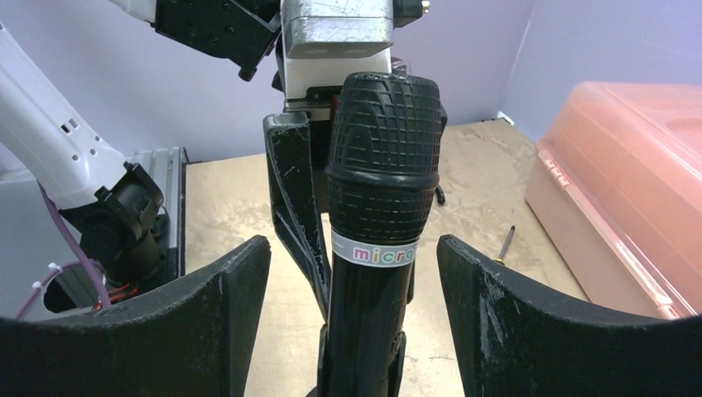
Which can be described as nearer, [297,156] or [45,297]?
[297,156]

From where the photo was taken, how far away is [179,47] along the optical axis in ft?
1.908

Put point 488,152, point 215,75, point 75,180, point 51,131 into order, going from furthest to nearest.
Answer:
point 488,152
point 215,75
point 75,180
point 51,131

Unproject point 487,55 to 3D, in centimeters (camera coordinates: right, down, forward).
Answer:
(28.4, -32.7, 78.6)

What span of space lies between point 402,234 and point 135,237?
369mm

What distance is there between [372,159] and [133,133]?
673 mm

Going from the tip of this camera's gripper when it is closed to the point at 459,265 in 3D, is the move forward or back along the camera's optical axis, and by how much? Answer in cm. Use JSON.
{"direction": "back", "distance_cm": 3.0}

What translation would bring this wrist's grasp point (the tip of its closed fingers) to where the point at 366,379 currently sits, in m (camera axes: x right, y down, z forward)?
(0.005, 0.058, 0.000)

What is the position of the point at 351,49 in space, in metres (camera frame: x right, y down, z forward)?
(-0.003, -0.063, 0.146)

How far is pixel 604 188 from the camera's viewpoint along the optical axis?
426mm

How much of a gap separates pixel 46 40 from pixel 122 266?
0.374m

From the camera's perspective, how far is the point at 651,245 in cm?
36.7

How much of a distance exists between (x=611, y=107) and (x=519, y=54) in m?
0.437

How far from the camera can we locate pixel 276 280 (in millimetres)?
474

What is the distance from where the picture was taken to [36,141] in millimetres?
314

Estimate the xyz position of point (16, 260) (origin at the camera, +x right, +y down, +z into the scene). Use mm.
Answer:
(-456, 75, 474)

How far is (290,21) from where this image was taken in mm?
136

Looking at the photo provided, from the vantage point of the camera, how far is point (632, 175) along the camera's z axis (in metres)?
0.393

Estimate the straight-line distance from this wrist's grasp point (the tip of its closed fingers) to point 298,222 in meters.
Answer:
0.056

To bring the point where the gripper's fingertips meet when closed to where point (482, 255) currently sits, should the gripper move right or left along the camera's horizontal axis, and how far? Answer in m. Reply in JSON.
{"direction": "right", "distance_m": 0.042}

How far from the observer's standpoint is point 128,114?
24.38 inches

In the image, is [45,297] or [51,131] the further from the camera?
[45,297]

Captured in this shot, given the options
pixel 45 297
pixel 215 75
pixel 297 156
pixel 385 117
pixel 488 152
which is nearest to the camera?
pixel 385 117

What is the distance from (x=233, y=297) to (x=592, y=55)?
77.1 cm

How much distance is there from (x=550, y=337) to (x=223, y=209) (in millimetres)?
564

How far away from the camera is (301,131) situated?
0.171 meters

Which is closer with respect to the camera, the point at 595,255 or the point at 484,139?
the point at 595,255
